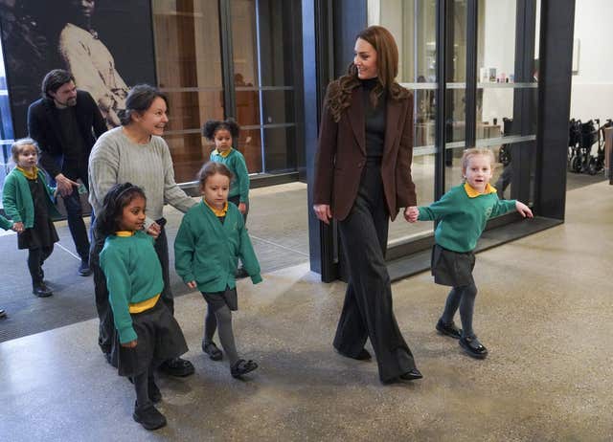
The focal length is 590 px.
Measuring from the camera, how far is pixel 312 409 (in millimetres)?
2557

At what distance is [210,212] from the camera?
2721mm

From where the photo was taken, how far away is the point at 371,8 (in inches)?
158

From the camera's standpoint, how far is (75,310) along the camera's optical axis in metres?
3.82

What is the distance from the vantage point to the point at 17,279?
4527mm

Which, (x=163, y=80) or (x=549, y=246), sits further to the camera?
(x=163, y=80)

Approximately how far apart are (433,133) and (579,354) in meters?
2.29

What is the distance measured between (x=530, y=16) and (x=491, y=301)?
3.23 m

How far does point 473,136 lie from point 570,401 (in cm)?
302

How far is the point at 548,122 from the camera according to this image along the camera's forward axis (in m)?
5.86

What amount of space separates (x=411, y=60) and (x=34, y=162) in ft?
9.21

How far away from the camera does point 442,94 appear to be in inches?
186

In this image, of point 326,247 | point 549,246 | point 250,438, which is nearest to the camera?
point 250,438

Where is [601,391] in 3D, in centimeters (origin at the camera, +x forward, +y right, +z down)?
(265, 132, 76)

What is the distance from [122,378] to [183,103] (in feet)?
20.0

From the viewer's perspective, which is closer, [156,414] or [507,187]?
[156,414]

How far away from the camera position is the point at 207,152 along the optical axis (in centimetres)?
880

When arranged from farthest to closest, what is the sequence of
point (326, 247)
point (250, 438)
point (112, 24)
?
1. point (112, 24)
2. point (326, 247)
3. point (250, 438)

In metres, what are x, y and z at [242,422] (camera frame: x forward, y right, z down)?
(2.46, -0.27, 0.84)

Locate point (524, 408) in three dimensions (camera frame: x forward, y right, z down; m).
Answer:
(2.52, 0.93, 0.80)

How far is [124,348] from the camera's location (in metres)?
2.37

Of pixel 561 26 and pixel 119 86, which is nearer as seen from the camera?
pixel 561 26

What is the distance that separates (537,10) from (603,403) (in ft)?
14.0
